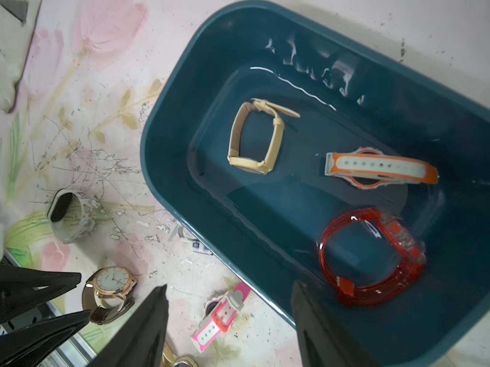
Cutting away the image from the top down, is the pink-strapped watch at column 216, row 324 gone before the cream buckled watch at column 248, row 164? No.
Scrolling through this picture from its upper end, which of the cream buckled watch at column 248, row 164 or the pink-strapped watch at column 216, row 324 do you come across first? The cream buckled watch.
